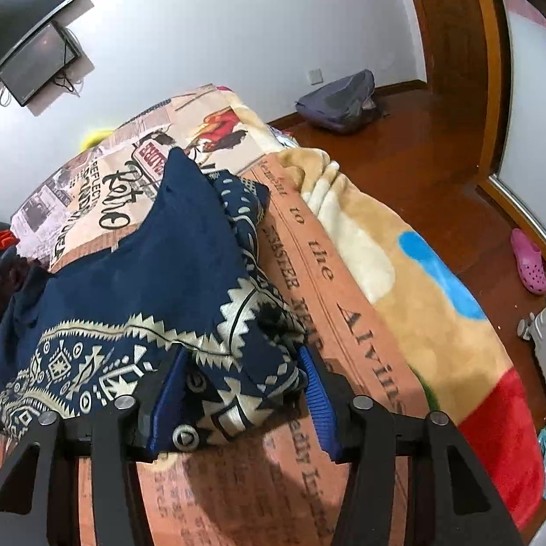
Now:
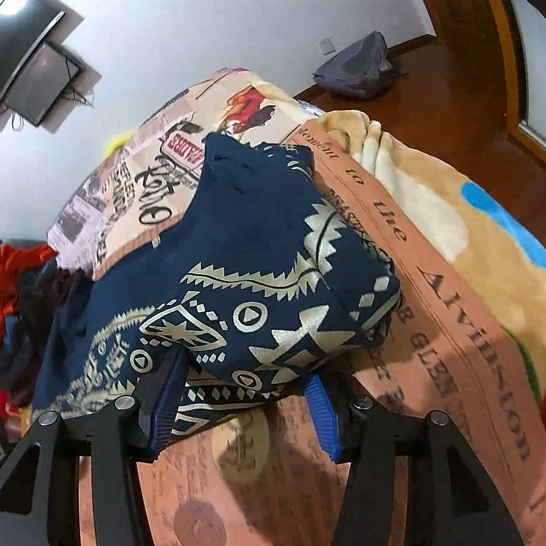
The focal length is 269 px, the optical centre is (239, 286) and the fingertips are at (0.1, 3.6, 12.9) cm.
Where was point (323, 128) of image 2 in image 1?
[282, 163]
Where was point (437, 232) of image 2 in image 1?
[365, 274]
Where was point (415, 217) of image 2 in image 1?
[347, 258]
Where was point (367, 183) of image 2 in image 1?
[308, 223]
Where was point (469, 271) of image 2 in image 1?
[387, 314]
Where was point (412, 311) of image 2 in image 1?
[322, 343]
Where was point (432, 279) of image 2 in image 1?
[349, 316]
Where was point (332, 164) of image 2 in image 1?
[279, 201]
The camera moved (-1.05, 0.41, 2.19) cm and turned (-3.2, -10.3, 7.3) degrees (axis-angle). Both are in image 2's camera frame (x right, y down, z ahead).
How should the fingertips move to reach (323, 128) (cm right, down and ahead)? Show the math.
Match in image 1: (282, 163)
Lens distortion: too large to triangulate
Estimated depth ≈ 24.9 cm
Right of the camera ≈ 9.3 cm
Down from the camera ≈ -17.4 cm
Offset = (right, down, depth) - fingertips = (9.3, -17.4, 24.9) - (0.1, 3.6, 12.9) = (9.2, -21.0, 12.0) cm
Between the fingers? no
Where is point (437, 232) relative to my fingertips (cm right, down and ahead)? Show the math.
Match in image 1: (365, 274)
Lens distortion: too large to triangulate
Estimated depth ≈ 13.6 cm
Right of the camera ≈ 12.8 cm
Down from the camera ≈ -3.4 cm
Offset = (right, down, depth) - fingertips = (12.8, -3.4, 13.6) - (0.1, 3.6, 12.9) = (12.7, -7.0, 0.7) cm
Between the fingers? no
